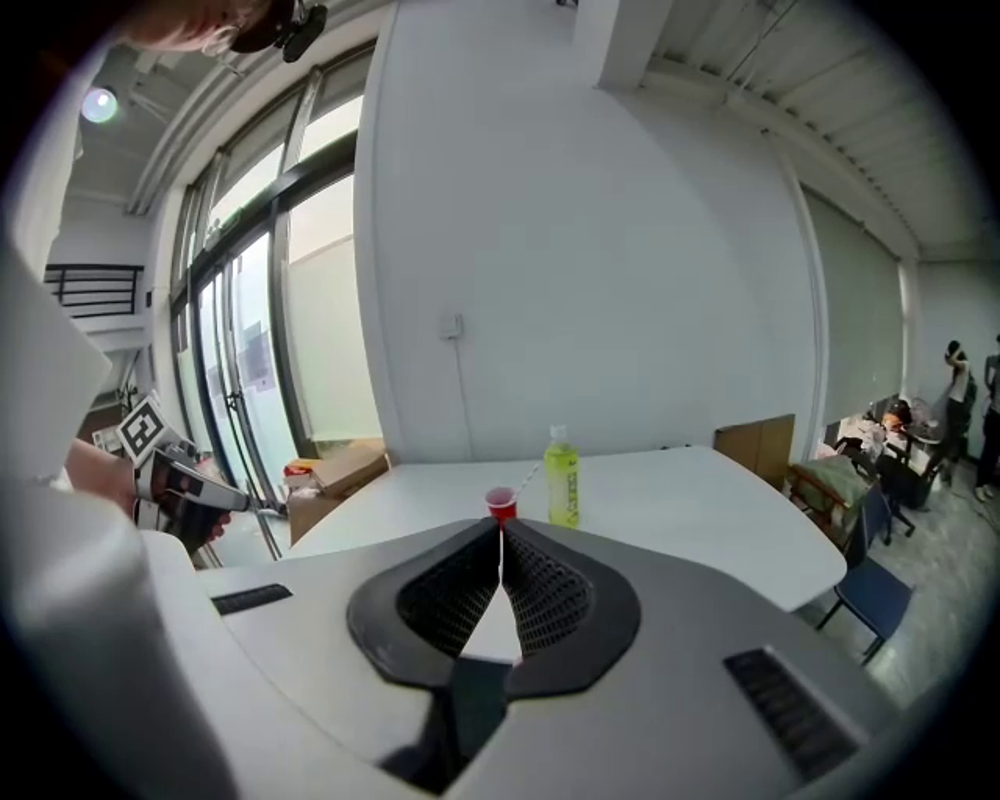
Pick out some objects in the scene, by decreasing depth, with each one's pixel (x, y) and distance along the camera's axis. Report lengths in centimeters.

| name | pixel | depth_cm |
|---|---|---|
| brown cardboard panel | [350, 466] | 77.7 |
| brown cardboard panel | [305, 510] | 71.3 |
| cardboard box | [330, 482] | 68.8 |
| red cup | [500, 502] | 48.5 |
| yellow-green bottle | [560, 458] | 40.2 |

